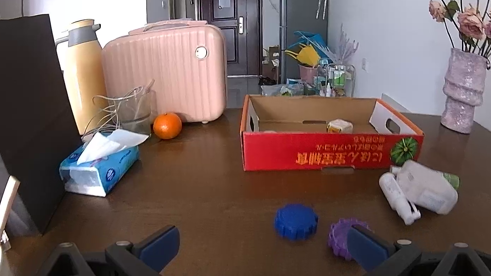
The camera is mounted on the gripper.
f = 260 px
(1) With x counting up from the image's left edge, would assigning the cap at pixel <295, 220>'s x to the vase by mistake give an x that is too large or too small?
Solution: too small
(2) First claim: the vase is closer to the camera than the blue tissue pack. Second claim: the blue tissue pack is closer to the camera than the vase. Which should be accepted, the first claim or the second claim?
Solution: the second claim
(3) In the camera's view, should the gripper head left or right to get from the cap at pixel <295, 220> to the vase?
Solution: right
